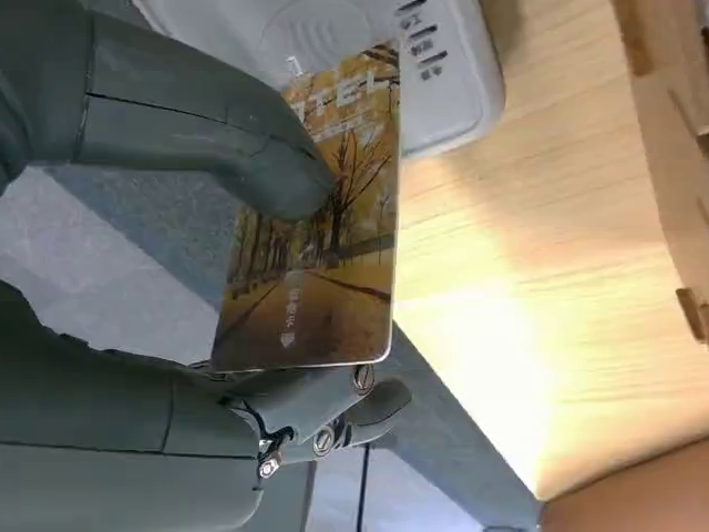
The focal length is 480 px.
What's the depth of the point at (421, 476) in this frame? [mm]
It's 2874 mm away.
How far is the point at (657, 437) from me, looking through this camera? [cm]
It's roughly 37.1 cm from the lens.
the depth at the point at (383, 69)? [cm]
About 13.2 cm from the camera.
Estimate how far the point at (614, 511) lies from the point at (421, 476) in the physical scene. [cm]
Roughly 266.8 cm in a straight line.
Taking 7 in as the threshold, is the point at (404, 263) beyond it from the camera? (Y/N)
Y
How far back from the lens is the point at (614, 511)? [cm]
Roughly 42.4 cm.
